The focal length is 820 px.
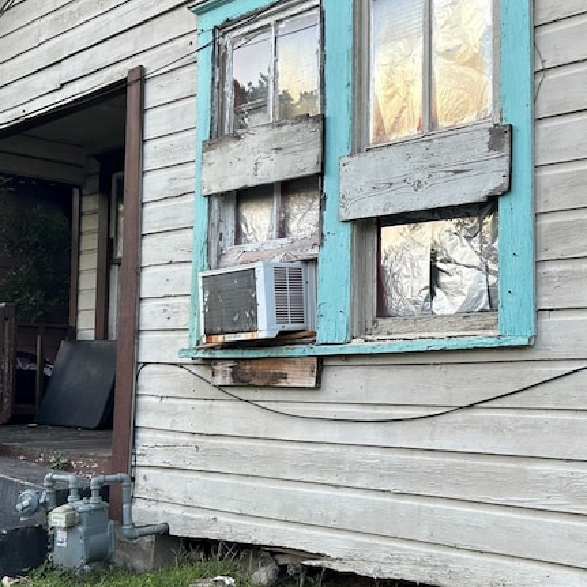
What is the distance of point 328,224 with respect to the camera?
3.96 metres

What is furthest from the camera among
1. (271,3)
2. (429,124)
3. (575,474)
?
(271,3)

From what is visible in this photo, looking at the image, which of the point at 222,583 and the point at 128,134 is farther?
the point at 128,134

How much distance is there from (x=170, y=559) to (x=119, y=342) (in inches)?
52.3

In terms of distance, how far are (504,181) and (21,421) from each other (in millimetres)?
6024

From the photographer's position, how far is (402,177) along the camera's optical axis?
366 cm

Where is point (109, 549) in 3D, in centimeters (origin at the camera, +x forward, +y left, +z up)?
(454, 100, -140)

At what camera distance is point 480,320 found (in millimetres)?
3411

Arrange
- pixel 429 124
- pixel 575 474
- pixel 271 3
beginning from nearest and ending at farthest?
1. pixel 575 474
2. pixel 429 124
3. pixel 271 3

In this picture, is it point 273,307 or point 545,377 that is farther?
point 273,307

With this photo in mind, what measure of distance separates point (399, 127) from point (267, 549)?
2.19 m

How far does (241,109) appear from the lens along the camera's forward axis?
4.64m

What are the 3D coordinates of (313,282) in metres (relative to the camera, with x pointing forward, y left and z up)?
(4.11, -0.10, 0.05)

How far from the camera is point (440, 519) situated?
3397mm

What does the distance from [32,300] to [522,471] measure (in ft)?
20.5

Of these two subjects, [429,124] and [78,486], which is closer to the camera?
[429,124]

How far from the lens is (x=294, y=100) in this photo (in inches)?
171

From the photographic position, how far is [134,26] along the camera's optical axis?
17.5ft

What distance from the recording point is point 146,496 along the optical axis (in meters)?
4.80

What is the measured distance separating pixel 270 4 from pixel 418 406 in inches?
92.2

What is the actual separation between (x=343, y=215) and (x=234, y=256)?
0.90 metres

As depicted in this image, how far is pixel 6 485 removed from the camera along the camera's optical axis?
17.4 feet

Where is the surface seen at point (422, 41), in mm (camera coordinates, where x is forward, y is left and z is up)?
(3759, -597, 1160)
